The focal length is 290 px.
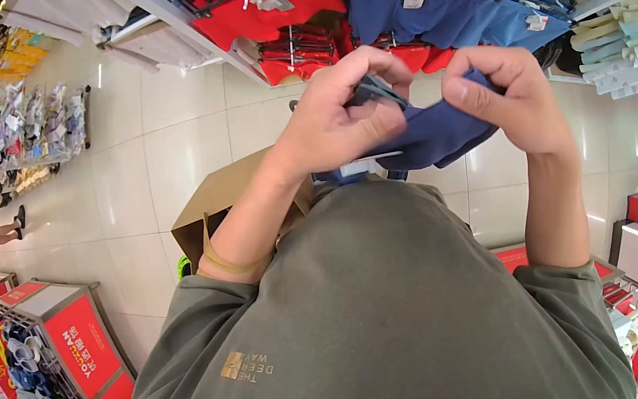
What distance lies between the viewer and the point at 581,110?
1179 millimetres

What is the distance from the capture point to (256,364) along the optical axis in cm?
17.2

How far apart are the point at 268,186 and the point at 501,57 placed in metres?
0.225

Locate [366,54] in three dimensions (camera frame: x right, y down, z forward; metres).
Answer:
(0.033, -0.109, 0.195)

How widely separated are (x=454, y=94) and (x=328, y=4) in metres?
0.670

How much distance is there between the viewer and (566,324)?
162mm

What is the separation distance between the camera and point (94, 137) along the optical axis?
1588 millimetres

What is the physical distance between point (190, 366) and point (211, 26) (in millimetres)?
712

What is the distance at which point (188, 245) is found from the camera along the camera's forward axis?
16.61 inches

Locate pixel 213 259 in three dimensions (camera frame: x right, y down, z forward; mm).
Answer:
(-124, 68, 314)

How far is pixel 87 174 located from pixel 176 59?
5.196ft

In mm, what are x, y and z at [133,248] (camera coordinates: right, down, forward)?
(-1342, 340, 1739)

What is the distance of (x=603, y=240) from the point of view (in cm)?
134.5

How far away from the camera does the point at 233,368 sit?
176mm

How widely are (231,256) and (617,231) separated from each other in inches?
98.92

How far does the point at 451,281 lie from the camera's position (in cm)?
20.5

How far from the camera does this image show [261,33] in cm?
73.8

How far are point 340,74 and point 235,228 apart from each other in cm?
18.7
